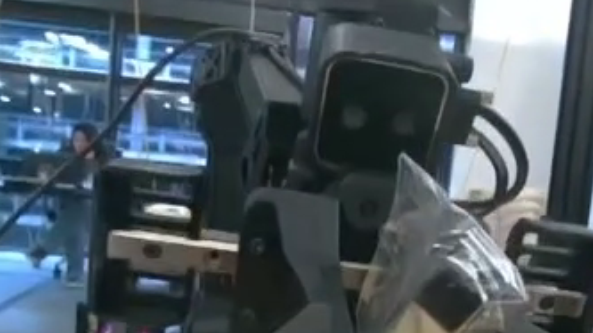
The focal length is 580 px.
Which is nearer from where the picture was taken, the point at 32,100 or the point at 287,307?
the point at 287,307

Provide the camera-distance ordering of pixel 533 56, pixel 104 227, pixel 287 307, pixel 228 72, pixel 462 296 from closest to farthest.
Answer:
1. pixel 462 296
2. pixel 287 307
3. pixel 104 227
4. pixel 228 72
5. pixel 533 56

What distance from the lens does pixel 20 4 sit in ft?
14.779

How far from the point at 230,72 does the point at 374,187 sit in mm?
300

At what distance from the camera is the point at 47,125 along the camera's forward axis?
441.8 cm

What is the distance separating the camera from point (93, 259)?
20.1 cm

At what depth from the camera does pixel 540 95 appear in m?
4.151

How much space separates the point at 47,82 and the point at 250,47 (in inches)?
172.07

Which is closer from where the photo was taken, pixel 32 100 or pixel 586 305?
pixel 586 305

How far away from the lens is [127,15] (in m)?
4.495

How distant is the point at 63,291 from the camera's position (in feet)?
13.942

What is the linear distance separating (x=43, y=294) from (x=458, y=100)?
4.408 metres

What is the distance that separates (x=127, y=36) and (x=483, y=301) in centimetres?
468.2

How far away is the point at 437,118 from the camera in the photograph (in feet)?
0.680

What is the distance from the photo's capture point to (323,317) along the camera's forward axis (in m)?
0.095

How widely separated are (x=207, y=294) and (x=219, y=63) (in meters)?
0.318

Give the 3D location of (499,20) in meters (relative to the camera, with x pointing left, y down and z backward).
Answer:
(-1.517, -1.085, -4.280)

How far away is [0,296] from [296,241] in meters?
4.395

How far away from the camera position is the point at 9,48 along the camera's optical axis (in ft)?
14.758

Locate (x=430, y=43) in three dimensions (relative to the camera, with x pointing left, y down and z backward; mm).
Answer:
(-51, -46, -218)

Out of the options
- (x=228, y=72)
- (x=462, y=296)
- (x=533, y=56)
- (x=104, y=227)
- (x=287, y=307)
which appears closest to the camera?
(x=462, y=296)

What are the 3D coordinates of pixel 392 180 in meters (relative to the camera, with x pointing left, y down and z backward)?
(-0.036, 0.005, -0.212)

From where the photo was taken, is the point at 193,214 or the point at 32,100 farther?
the point at 32,100
